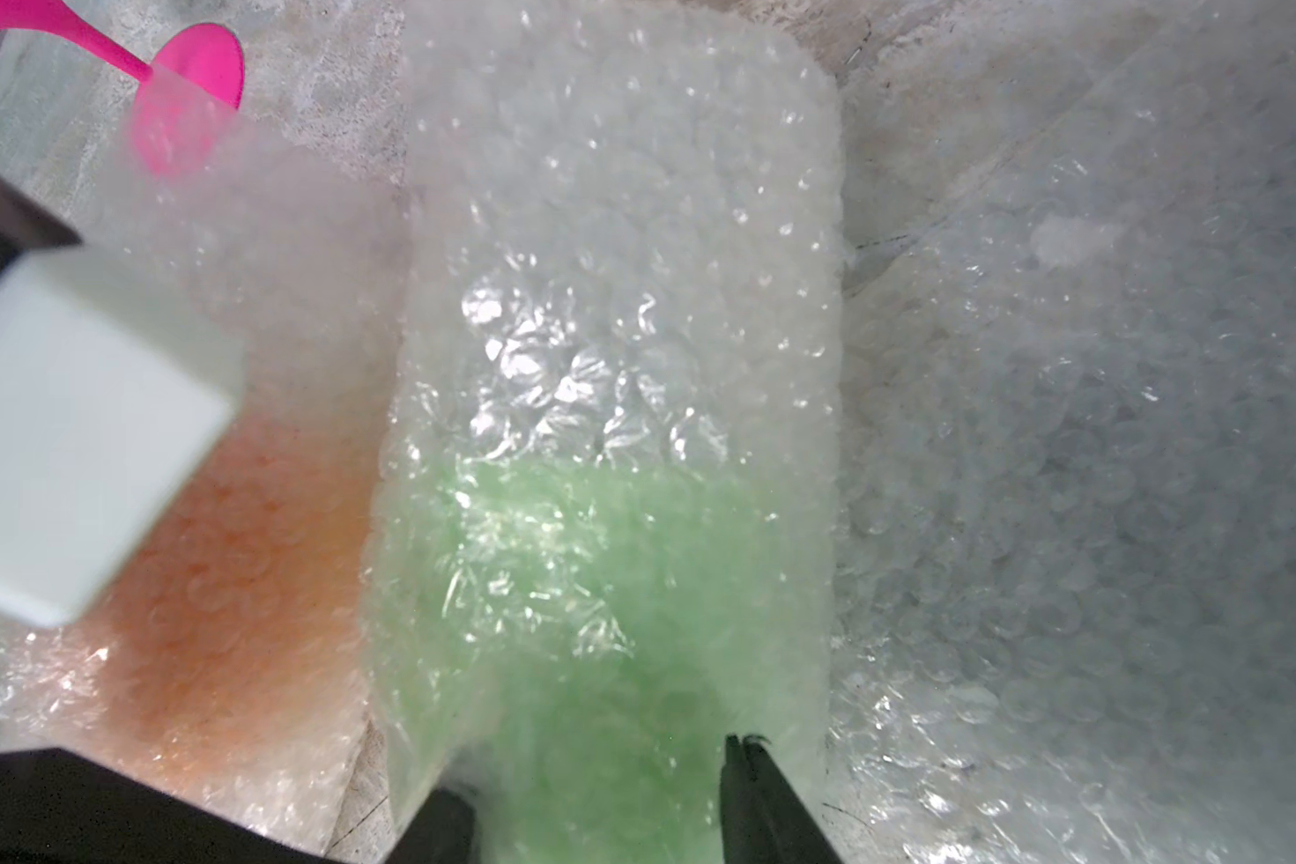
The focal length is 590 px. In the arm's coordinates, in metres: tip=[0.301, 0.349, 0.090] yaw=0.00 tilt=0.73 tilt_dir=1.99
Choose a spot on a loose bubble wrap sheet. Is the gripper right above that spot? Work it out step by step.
Loose bubble wrap sheet: at (1156, 465)
Spot straight below the gripper: (692, 686)
Gap right in the image: about 0.111 m
Gap up in the image: about 0.054 m
Image right, in the arm's axes = (cos(yaw), sin(yaw)) = (cos(0.00), sin(0.00)) = (1.000, 0.000)
Image up, in the arm's axes = (-sin(yaw), cos(yaw)) = (0.000, 1.000)
Move = gap right * image right + gap up * image up = 0.111 * (1.000, 0.000) + 0.054 * (0.000, 1.000) = (0.111, 0.054) m
New position = tip + move = (0.301, 0.349) + (0.111, 0.054) = (0.412, 0.403) m
Length of the move = sqrt(0.111^2 + 0.054^2) = 0.123 m
Lined up (within 0.02 m)? 0.123 >= 0.02, so no
